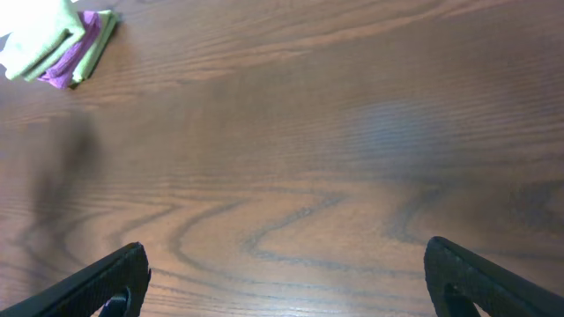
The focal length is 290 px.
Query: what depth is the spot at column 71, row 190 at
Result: 42.9 cm.
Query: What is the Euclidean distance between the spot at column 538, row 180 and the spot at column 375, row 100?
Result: 14.3 cm.
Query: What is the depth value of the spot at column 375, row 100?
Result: 28.6 cm.
